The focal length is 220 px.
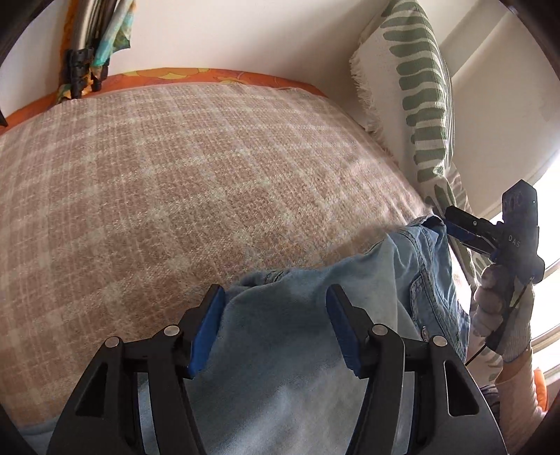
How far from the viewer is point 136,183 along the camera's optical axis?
0.466 feet

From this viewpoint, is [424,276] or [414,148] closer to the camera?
[424,276]

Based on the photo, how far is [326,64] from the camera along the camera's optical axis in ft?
1.40

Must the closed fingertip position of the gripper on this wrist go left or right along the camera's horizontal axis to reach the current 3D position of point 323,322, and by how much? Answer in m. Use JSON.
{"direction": "right", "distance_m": 0.027}

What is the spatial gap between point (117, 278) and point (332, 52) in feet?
2.02

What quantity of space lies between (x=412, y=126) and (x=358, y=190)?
30.2 cm

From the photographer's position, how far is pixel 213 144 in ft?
0.65

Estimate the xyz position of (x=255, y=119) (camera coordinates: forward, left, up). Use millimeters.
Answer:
(252, 27, 145)

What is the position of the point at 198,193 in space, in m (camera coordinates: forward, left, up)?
(0.163, 0.063, 0.031)

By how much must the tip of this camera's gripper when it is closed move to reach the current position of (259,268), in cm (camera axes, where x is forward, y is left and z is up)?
(2.4, 1.2, 0.8)

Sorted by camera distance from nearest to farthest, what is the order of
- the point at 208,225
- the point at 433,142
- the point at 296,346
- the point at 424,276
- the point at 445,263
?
the point at 296,346, the point at 208,225, the point at 424,276, the point at 445,263, the point at 433,142

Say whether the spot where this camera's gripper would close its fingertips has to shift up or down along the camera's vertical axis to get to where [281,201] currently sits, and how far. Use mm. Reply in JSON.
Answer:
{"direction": "up", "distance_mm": 62}

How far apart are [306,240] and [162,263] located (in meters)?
0.12

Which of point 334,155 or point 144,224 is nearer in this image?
point 144,224

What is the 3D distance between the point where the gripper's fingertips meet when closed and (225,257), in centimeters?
4.3

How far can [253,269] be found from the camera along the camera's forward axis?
15.2cm

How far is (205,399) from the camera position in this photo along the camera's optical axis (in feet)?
0.26

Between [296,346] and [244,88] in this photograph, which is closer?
[296,346]

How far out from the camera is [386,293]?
13.3 centimetres

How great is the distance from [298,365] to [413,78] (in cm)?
57.1

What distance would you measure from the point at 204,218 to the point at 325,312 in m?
0.11

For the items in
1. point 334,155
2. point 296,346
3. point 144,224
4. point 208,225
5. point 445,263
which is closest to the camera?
point 296,346

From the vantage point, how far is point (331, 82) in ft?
1.64

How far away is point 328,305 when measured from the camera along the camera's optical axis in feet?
0.35

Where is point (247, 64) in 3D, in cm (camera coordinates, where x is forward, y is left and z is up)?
(34.0, 5.9, 34.3)

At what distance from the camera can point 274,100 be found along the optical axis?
306 millimetres

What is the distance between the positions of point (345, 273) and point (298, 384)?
0.08 metres
